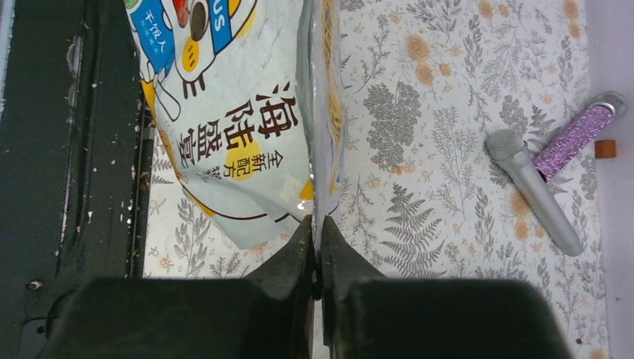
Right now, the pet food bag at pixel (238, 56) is 9.8cm from the gripper tips.
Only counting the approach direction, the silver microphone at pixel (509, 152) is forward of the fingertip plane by 24.4cm.
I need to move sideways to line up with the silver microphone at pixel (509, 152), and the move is 27.0cm to the right.
